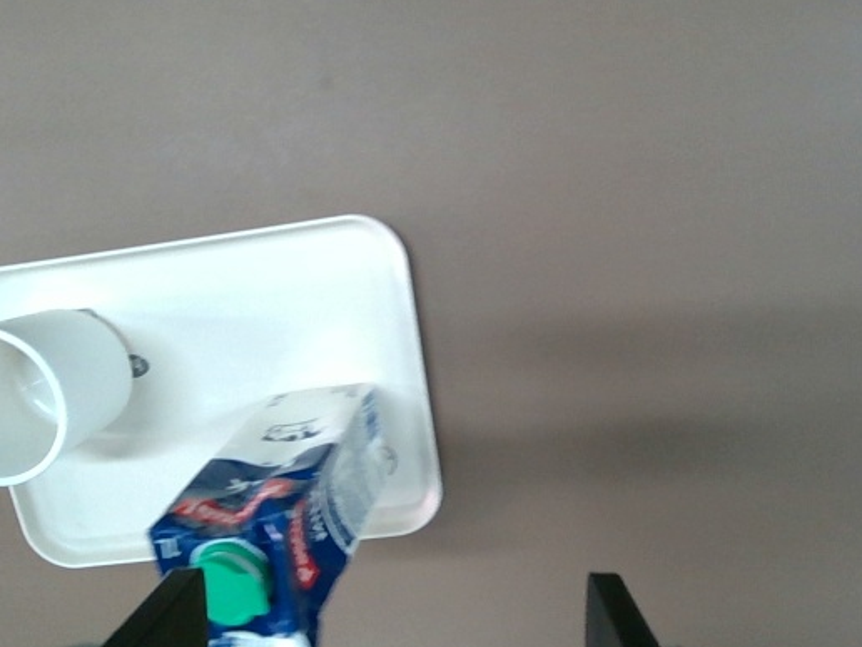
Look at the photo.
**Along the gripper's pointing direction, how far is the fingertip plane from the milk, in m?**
0.091 meters

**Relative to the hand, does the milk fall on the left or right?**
left

